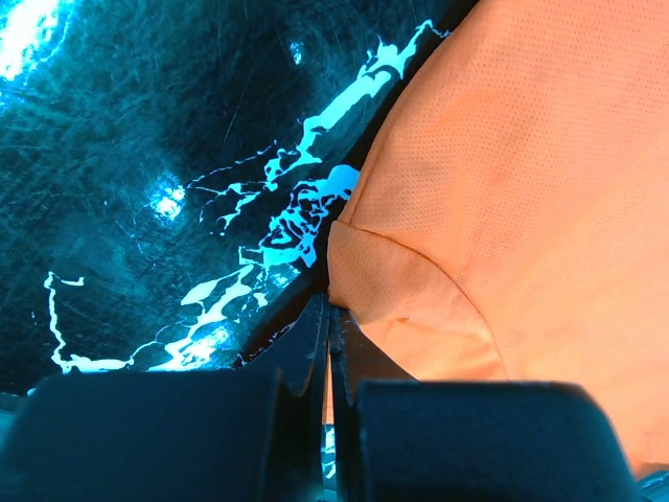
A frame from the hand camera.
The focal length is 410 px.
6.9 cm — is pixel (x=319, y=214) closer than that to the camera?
no

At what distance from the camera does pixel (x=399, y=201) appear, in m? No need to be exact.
0.14 m

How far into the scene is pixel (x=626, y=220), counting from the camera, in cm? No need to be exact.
18 cm

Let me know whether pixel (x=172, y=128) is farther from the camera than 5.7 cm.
yes

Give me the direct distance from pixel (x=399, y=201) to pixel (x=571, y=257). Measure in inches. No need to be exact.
4 in

